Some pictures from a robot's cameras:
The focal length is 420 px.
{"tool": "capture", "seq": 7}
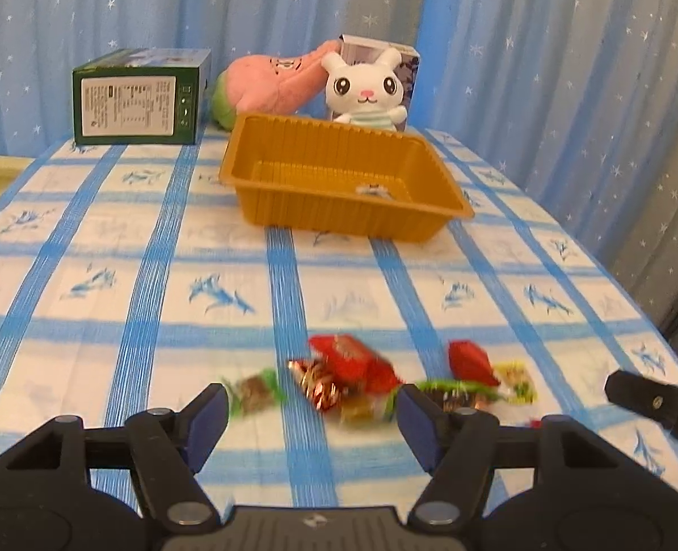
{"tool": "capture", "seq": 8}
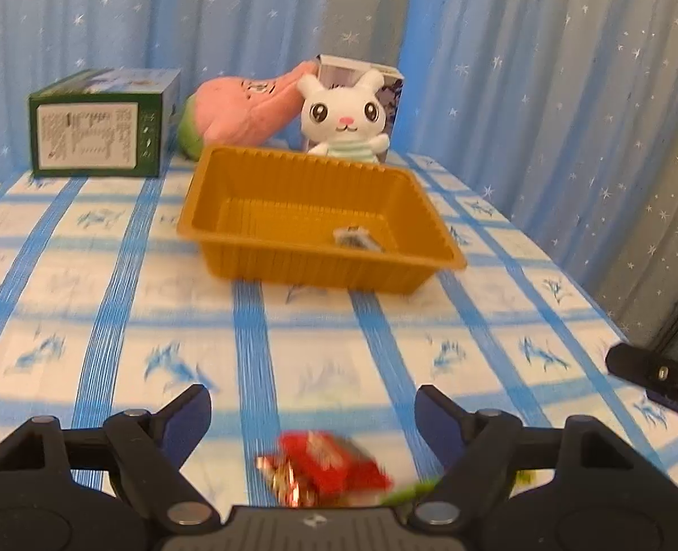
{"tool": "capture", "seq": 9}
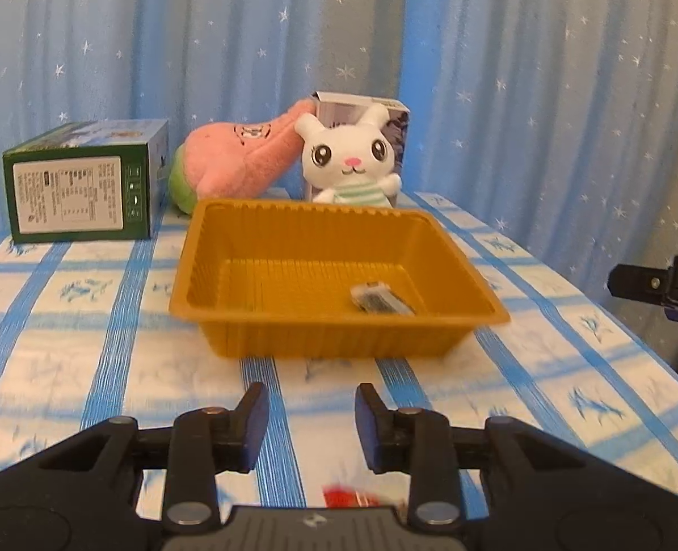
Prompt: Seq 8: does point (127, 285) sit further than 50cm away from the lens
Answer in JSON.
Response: {"value": false}

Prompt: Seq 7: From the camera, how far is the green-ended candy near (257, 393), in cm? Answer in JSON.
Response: {"value_cm": 26.9}

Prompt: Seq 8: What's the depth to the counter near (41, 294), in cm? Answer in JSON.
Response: {"value_cm": 32.2}

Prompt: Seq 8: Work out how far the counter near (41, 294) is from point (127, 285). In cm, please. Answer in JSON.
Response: {"value_cm": 8.7}

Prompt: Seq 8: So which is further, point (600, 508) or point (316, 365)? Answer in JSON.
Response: {"value": "point (316, 365)"}

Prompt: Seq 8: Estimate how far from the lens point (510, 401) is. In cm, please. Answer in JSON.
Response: {"value_cm": 34.4}

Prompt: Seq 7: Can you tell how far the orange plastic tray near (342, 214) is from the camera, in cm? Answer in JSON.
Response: {"value_cm": 44.6}

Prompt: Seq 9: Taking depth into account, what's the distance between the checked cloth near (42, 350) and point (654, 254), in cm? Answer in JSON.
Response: {"value_cm": 138.0}

